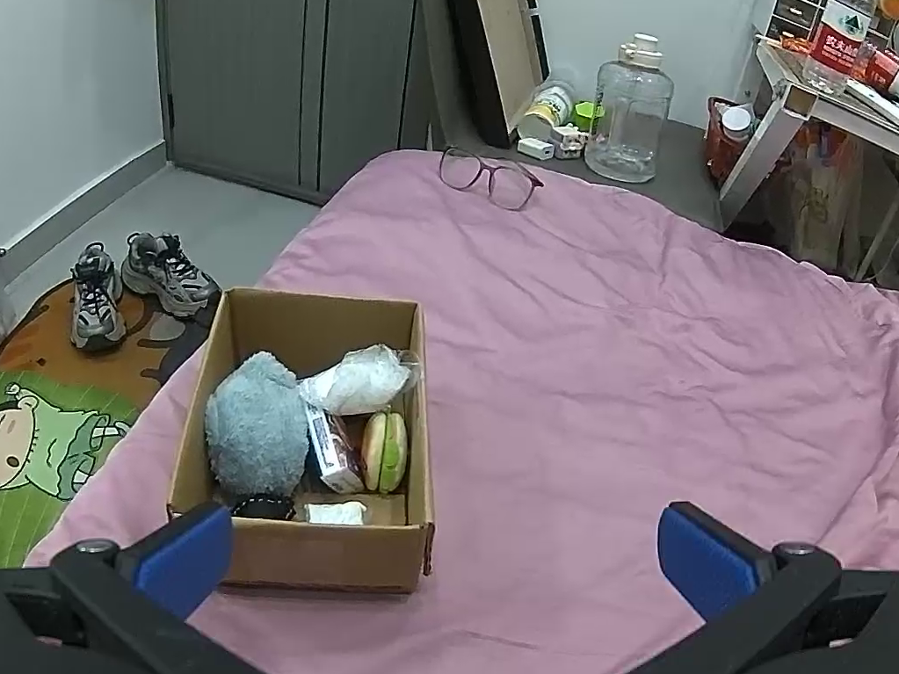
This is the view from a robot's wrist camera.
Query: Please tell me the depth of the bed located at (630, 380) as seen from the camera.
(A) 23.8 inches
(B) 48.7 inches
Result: A
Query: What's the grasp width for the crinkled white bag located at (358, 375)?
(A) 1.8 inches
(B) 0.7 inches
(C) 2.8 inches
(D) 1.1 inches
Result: A
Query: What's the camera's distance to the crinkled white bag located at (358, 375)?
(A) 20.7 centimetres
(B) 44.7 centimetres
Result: B
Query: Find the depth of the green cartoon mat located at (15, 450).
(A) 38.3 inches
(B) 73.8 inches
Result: A
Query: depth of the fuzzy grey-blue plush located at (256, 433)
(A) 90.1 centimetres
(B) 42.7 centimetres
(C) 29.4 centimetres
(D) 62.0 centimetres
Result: B
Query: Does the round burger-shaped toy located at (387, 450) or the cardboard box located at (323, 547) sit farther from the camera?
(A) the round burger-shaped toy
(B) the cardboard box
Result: A
